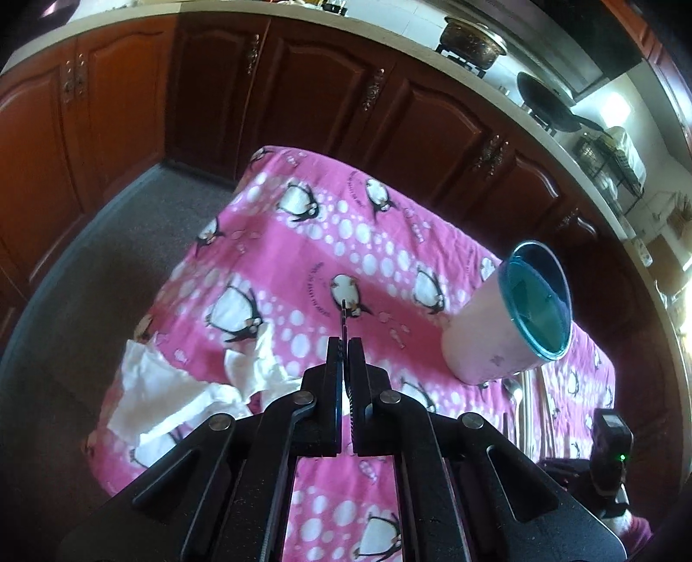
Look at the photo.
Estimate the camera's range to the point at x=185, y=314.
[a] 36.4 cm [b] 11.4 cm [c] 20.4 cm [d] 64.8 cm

c

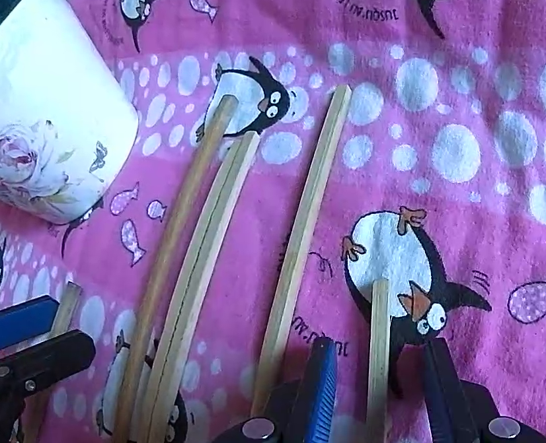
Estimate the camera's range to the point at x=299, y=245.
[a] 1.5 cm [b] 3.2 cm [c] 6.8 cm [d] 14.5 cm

d

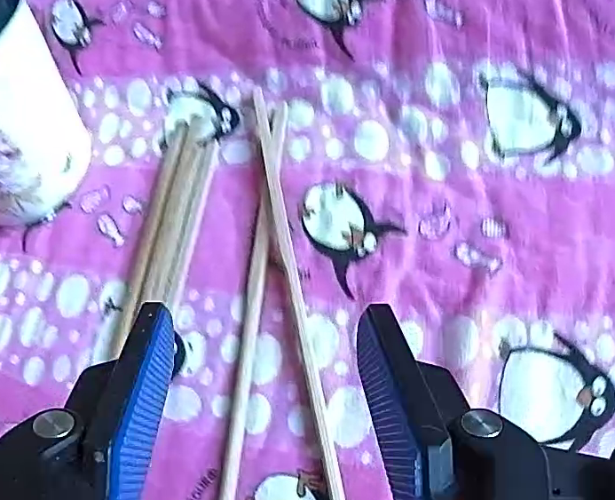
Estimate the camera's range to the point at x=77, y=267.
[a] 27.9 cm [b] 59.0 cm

a

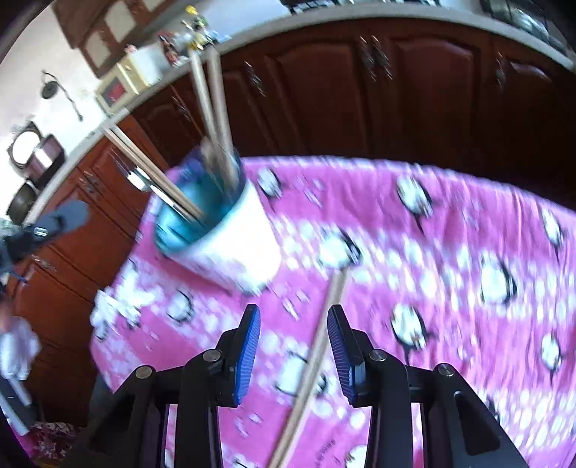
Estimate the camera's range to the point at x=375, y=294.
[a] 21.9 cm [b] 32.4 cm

a

